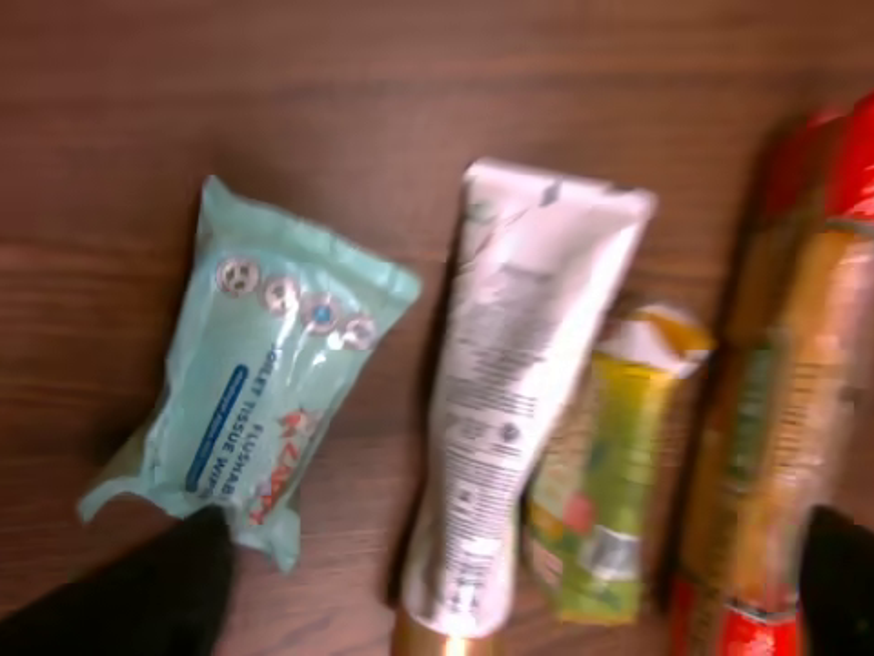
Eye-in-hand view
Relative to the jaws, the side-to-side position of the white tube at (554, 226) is 2 cm right.
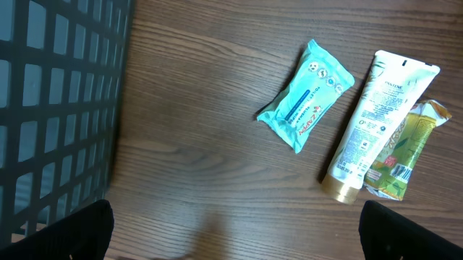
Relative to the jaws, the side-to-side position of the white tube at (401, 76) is 22 cm right.
